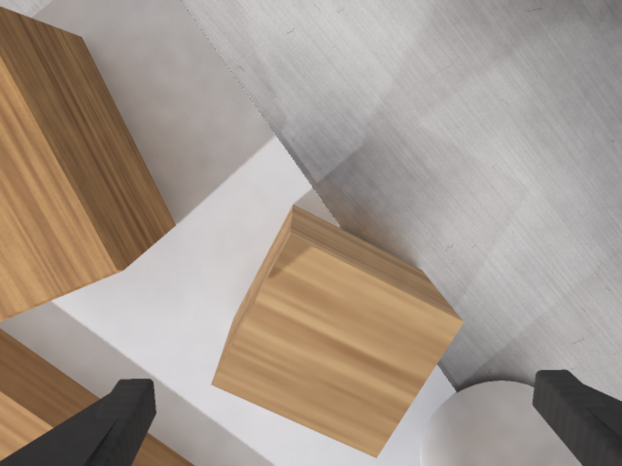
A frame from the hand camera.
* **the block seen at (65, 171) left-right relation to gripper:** Left.
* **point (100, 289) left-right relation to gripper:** Left.
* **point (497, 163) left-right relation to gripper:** Right.
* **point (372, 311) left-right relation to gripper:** Right.
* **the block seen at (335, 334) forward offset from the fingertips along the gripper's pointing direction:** 3.1 centimetres.
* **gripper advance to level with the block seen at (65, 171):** 2.4 centimetres.
